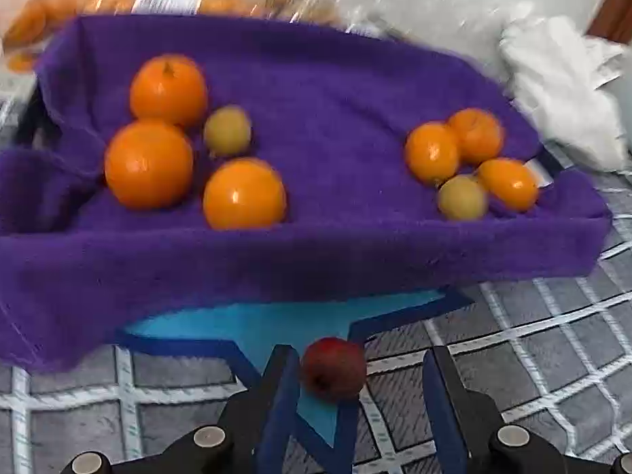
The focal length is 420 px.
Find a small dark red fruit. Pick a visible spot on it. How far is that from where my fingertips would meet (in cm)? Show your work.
Where the fingertips would meet: pixel (360, 359), depth ≈ 13.1 cm
Small dark red fruit: pixel (334, 368), depth ≈ 13.6 cm
Forward = object depth - fingertip depth = 13.6 - 13.1 = 0.5 cm
Right of the fingertips ≈ -0.9 cm
Down from the fingertips ≈ 0.5 cm
Distance = √(forward² + right² + down²) = √(0.5² + (-0.9)² + 0.5²) = 1.1 cm
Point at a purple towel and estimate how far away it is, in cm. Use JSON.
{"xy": [288, 228], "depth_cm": 14.2}
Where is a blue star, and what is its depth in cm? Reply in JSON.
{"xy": [315, 324], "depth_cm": 16.1}
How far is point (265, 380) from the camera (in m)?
0.09
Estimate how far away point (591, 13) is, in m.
0.54
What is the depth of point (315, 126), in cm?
24.5
